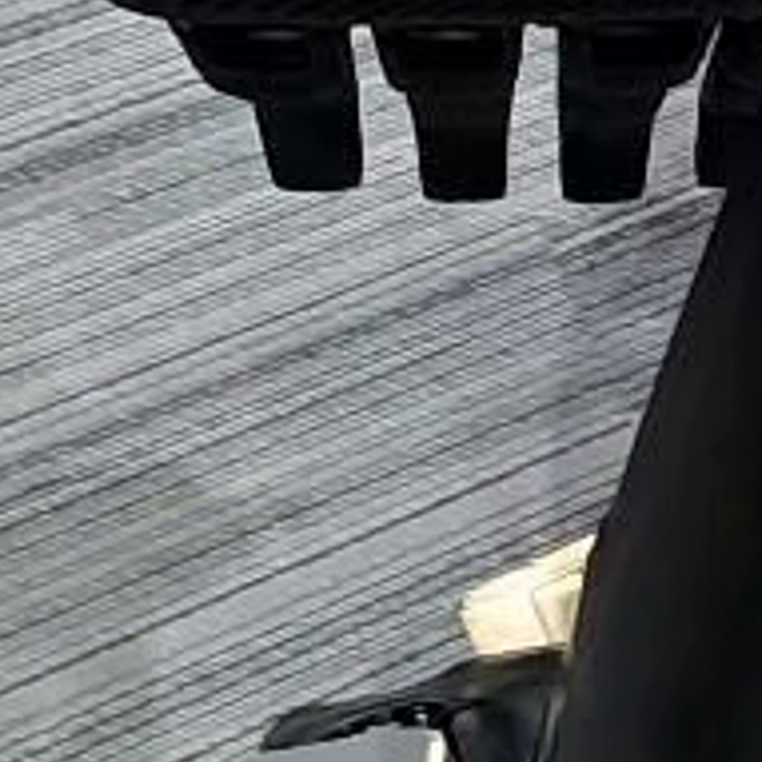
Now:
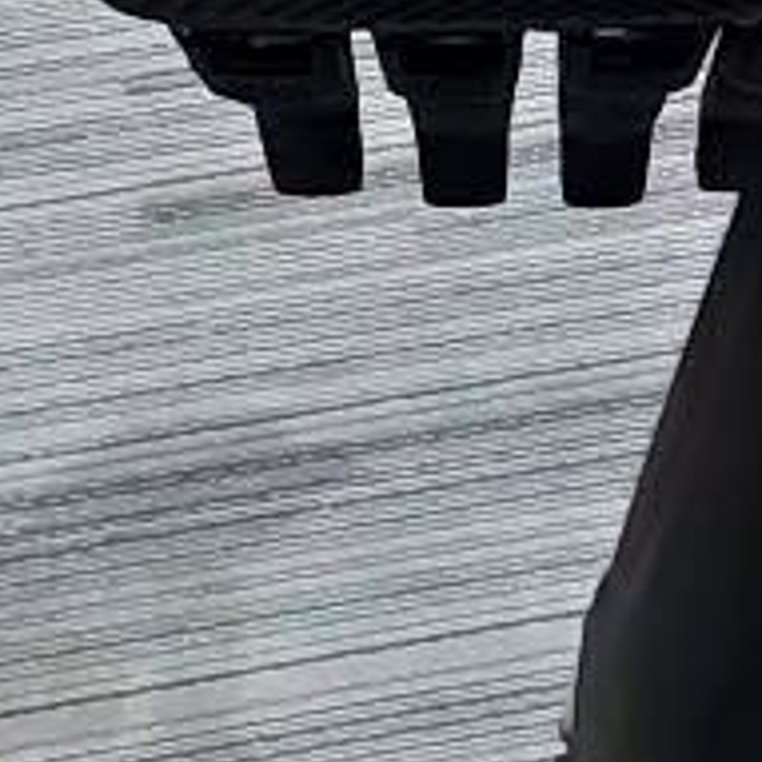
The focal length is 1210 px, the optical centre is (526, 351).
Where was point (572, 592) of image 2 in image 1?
[323, 536]
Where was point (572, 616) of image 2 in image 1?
[314, 558]
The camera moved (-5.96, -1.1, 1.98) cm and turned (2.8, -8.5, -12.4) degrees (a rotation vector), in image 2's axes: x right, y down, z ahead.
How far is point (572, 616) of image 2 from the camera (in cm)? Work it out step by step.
In image 1: (314, 558)
Lens distortion: small
Corrected for the turn = (314, 558) rotated by (-2.8, 8.5, 12.4) degrees = (448, 584)
Disparity in x = 448 - 572 = -124 px
Pixels from centre = 448 - 526 = -78 px
Depth = (focal length · move right - pixels from centre · move ahead) / disparity = (1210 · (-5.96) - (-78) · 1.98) / (-124) = (-7211.6 - (-154.44)) / (-124) = -7057.16 / (-124) = 56.9 cm
